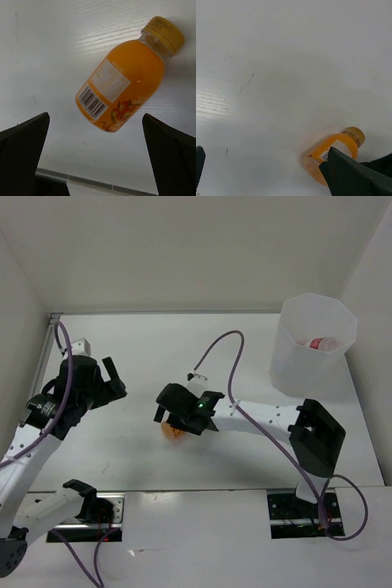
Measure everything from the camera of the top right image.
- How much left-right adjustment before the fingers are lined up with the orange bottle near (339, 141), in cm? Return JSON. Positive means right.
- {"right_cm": 11.5}
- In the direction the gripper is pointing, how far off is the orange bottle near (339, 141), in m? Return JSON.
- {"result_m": 0.128}
